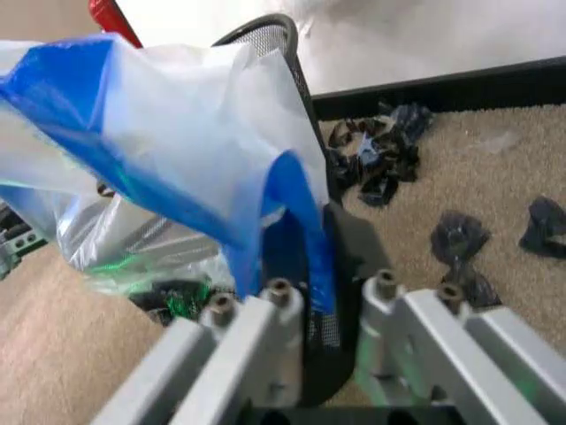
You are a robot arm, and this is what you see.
From where this photo was taken, how far away is the spot at (548, 43), in mm? No need to be exact.
359 millimeters.
Tell me how far into the scene the spot at (118, 320) sits, measured from the camera. Give it in mm. No need to be exact.
687 millimeters.
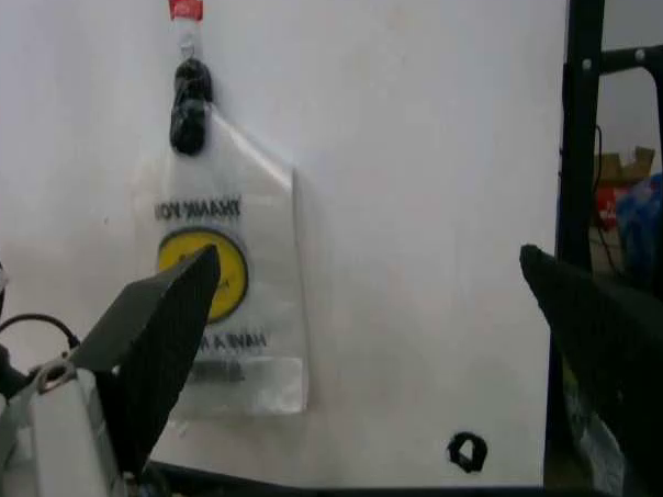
From where this photo was taken, how far away is the spot at (431, 300), in mm? No need to be exact.
531 millimeters.
Tell me how far into the scene the spot at (551, 35) sits, measured from the camera. Give it in mm. No need to be exact.
430 millimeters.
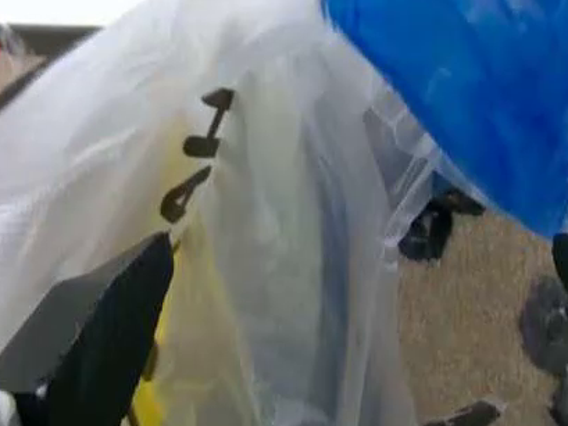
From where this photo was taken, how far away is the spot at (481, 308), in mm? No need to be exact.
379 millimeters.
Tell me how far into the scene the spot at (425, 408) sits, measured from the camera. Give it in mm. No need to be exact.
362 millimeters.
